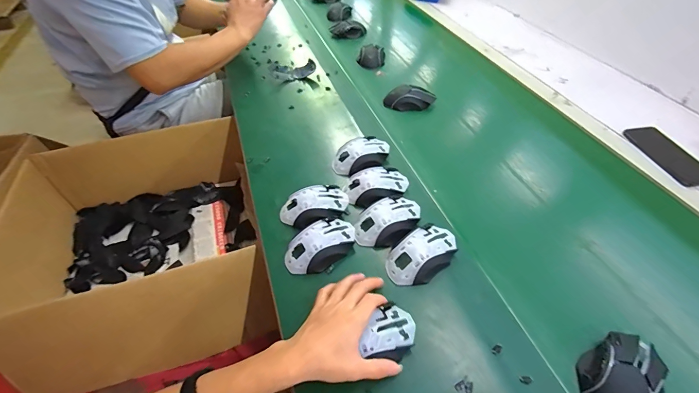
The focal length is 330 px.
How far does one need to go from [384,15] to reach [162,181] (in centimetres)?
125.7

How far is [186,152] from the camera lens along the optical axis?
87.0 cm

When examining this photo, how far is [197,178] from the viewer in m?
0.92

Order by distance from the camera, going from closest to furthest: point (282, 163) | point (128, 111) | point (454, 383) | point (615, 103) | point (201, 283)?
point (454, 383) → point (201, 283) → point (282, 163) → point (615, 103) → point (128, 111)

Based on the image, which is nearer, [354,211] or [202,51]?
[354,211]

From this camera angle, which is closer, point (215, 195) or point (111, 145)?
point (111, 145)

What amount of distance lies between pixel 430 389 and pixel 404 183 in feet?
1.04

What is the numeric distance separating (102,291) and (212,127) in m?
0.46

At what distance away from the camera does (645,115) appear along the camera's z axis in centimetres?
73.4

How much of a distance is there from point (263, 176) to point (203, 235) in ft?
0.99

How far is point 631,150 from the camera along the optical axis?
26.57 inches

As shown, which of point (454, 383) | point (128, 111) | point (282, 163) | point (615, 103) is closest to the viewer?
point (454, 383)

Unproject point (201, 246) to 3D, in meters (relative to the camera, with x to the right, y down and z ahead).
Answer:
(-0.361, 0.121, 0.813)

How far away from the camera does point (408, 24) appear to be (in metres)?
1.51

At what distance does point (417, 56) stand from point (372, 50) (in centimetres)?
72.9

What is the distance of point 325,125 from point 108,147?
0.52m

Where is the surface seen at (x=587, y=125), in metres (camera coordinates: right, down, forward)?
(0.525, -0.157, 0.734)

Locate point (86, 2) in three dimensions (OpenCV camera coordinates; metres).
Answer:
(-0.501, -0.371, 0.635)

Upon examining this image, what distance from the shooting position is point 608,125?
71.0 centimetres

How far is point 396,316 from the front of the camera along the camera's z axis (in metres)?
0.43

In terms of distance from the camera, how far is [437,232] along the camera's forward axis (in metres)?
0.51

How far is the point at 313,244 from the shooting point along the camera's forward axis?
49.5 cm

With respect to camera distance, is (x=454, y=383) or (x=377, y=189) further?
(x=377, y=189)
